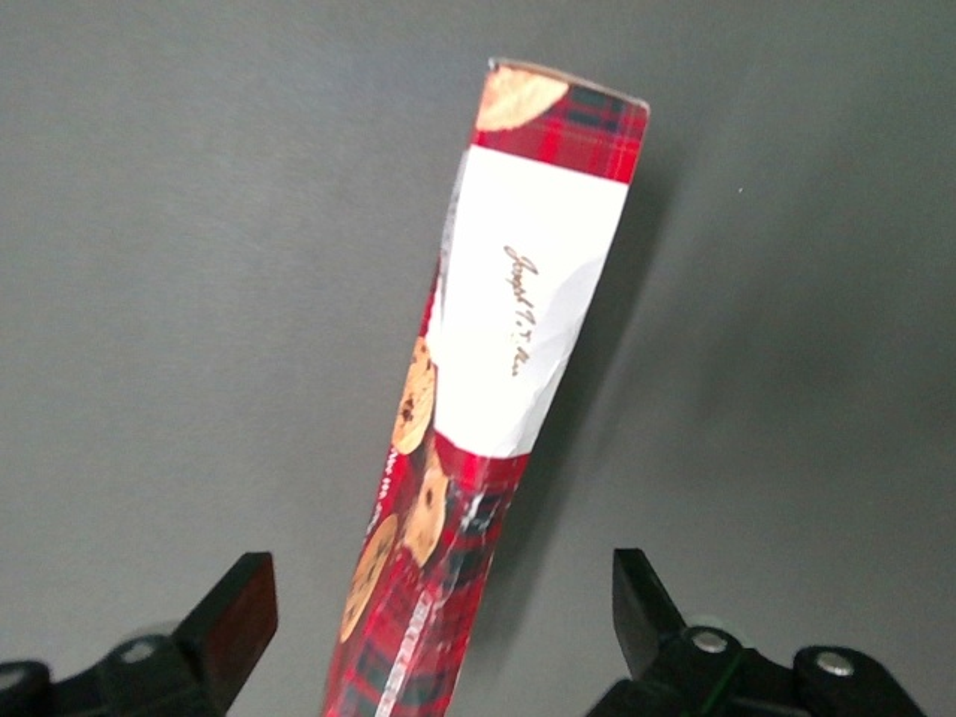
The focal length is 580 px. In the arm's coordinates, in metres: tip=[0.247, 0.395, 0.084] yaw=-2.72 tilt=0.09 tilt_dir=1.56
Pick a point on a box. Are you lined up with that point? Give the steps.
Box: pixel (508, 360)
Where the gripper would land: (439, 551)
Error right in the image ≈ 0.019 m
Error up in the image ≈ 0.060 m
Image right, in the arm's axes = (cos(yaw), sin(yaw)) = (cos(-2.72), sin(-2.72)) = (-0.912, -0.409)
Image up, in the arm's axes = (-sin(yaw), cos(yaw)) = (0.409, -0.912)
Move = error right * image right + error up * image up = 0.019 * (-0.912, -0.409) + 0.060 * (0.409, -0.912) = (0.007, -0.062) m
New position = tip + move = (0.247, 0.395) + (0.007, -0.062) = (0.254, 0.333) m
Distance to move = sqrt(0.007^2 + (-0.062)^2) = 0.062 m
Lined up (within 0.02 m)? 0.062 >= 0.02, so no
